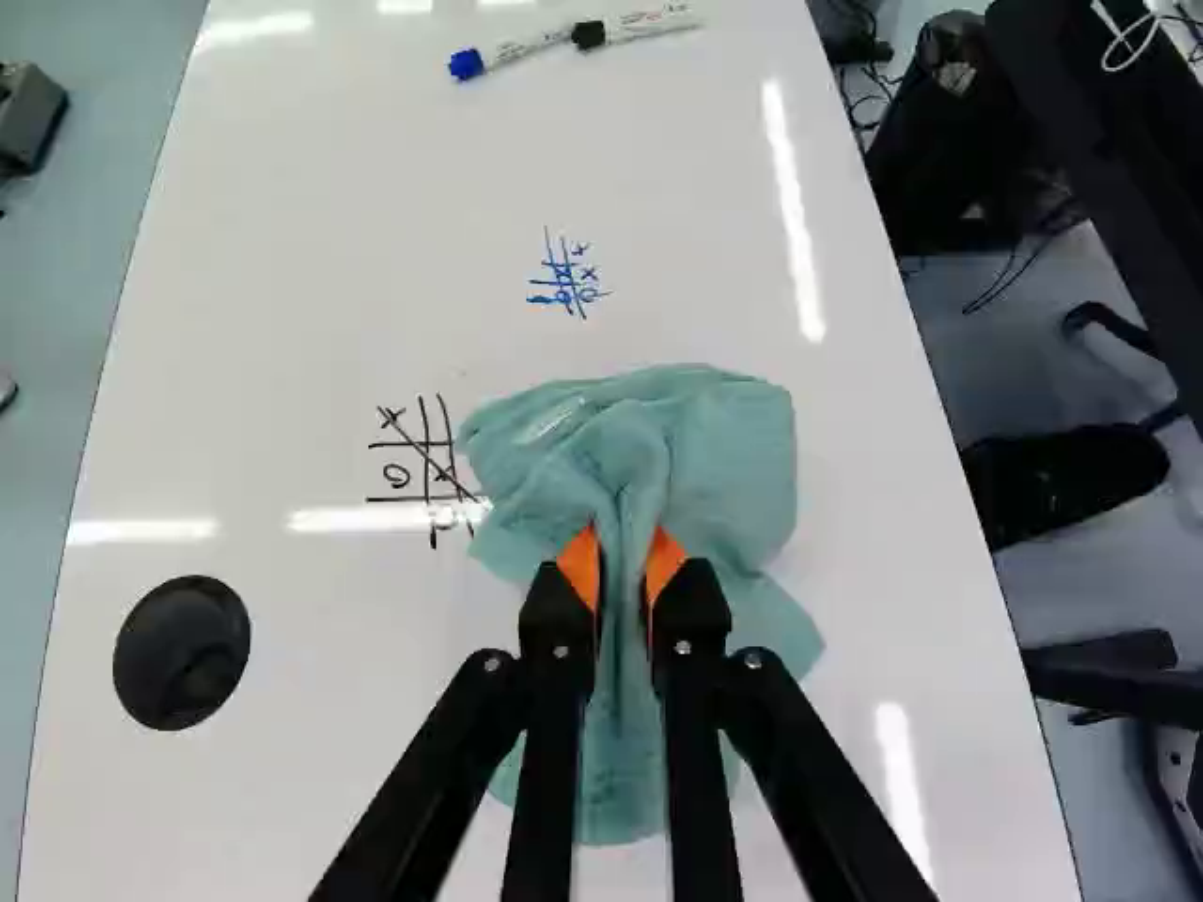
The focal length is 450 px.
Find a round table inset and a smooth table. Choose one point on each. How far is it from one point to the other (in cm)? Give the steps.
Round table inset: pixel (179, 651), depth ≈ 27.1 cm
Smooth table: pixel (282, 301), depth ≈ 33.8 cm
Gap in the image plane ≈ 24.1 cm
Depth gap = 33.8 - 27.1 = 6.7 cm
Straight-line distance = √(gap in the image plane² + depth gap²) = √(24.1² + 6.7²) = 25.0 cm
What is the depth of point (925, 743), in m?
0.25
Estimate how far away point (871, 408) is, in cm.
30.8
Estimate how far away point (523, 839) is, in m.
0.08
